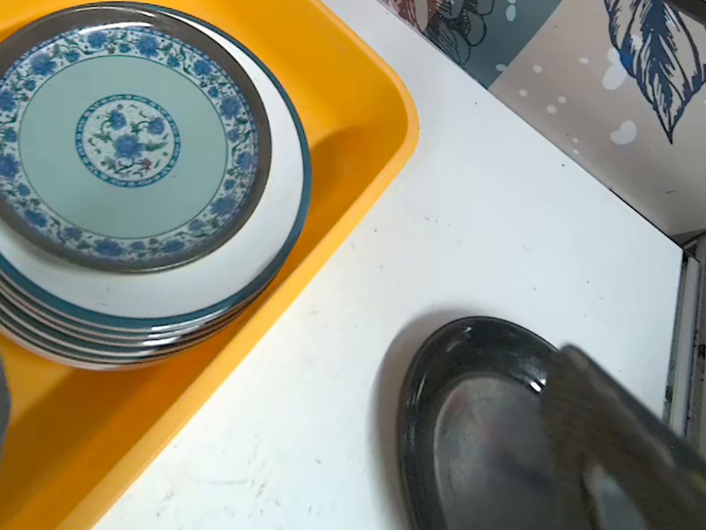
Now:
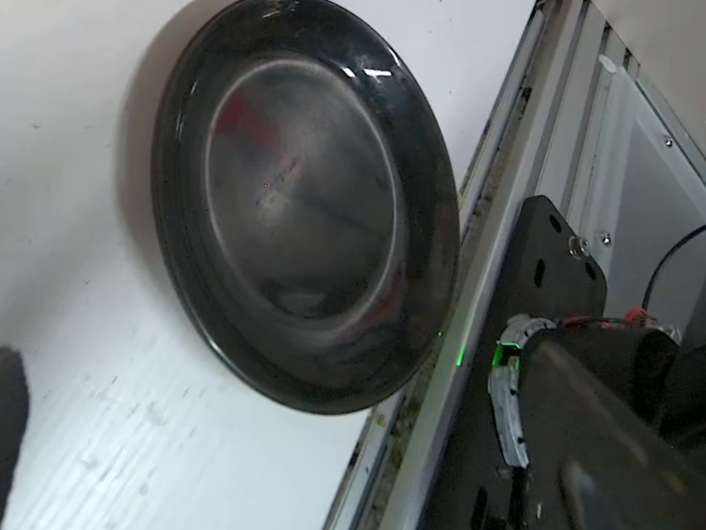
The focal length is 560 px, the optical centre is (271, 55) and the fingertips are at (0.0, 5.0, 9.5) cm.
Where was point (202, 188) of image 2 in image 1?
[436, 490]
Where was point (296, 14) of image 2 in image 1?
[472, 339]
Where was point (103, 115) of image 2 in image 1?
[357, 445]
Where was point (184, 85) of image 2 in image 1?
[409, 406]
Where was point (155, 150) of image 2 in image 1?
[399, 464]
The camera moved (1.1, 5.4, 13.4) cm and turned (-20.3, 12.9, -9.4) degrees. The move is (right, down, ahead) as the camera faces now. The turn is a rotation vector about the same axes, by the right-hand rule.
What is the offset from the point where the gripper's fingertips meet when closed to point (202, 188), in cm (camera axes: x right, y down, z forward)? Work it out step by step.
Match in image 1: (436, 490)
Lens distortion: small, but non-square pixels can throw off triangulation
Estimated depth ≈ 19.7 cm
Right of the camera ≈ -2.4 cm
Down from the camera ≈ 4.4 cm
From the fingertips = (right, down, depth) − fingertips = (-2.4, 4.4, 19.7) − (0.0, 5.0, 9.5) = (-2.4, -0.6, 10.2) cm
Is that point where the fingertips would close? no
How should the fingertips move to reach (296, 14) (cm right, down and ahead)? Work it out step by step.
Match in image 1: (472, 339)
Lens distortion: small, but non-square pixels can throw off triangulation
Estimated depth ≈ 23.6 cm
Right of the camera = (x − centre x) × depth / focal length = (296 − 271) × 23.6 / 560 = 1.1 cm
Down from the camera = (y − centre y) × depth / focal length = (14 − 55) × 23.6 / 560 = -1.7 cm
From the fingertips = (right, down, depth) − fingertips = (1.1, -1.7, 23.6) − (0.0, 5.0, 9.5) = (1.1, -6.7, 14.1) cm
Is that point where the fingertips would close? no
